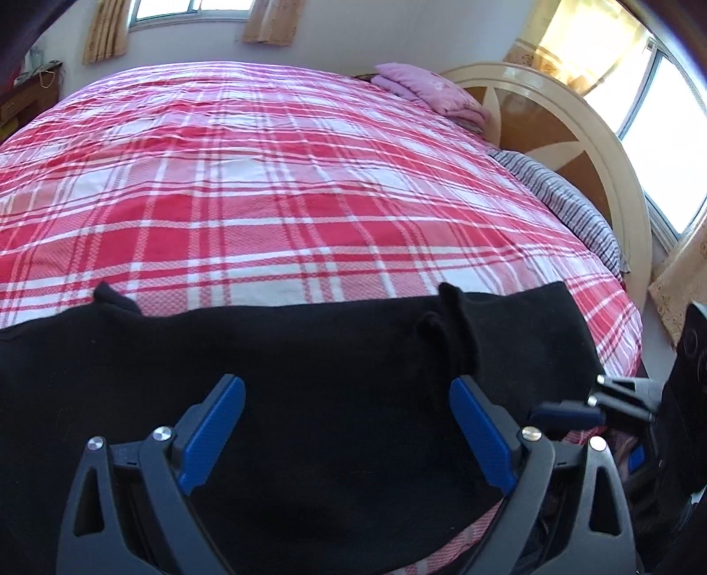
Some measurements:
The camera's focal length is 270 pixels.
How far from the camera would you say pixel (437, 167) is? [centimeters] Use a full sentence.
The distance between the lens and pixel (437, 167) is 41.0 cm.

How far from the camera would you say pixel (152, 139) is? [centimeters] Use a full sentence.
The distance between the lens and pixel (152, 139) is 21.5 cm.

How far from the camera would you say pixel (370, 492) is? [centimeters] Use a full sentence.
The distance between the lens and pixel (370, 492) is 10.9 cm.

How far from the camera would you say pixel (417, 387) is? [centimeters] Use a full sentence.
The distance between the lens and pixel (417, 387) is 14.4 cm.

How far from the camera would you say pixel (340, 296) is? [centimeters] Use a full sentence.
The distance between the lens and pixel (340, 296) is 17.2 cm.

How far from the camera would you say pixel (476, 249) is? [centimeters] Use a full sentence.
The distance between the lens and pixel (476, 249) is 26.1 cm.

